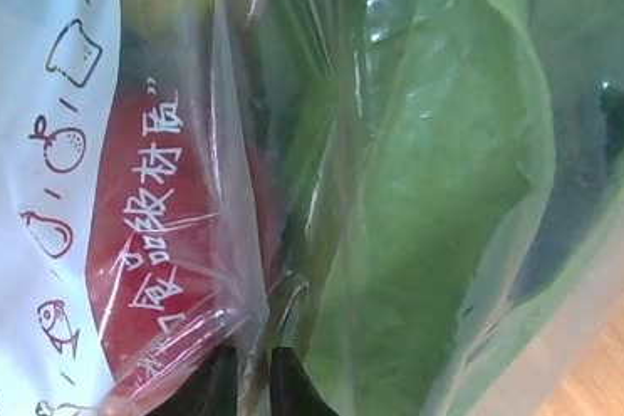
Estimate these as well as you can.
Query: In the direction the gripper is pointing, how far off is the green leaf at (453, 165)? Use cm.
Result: Approximately 4.0 centimeters.
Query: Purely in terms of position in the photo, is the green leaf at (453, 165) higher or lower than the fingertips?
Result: Higher.
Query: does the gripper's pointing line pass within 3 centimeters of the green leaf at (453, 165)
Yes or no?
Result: No.
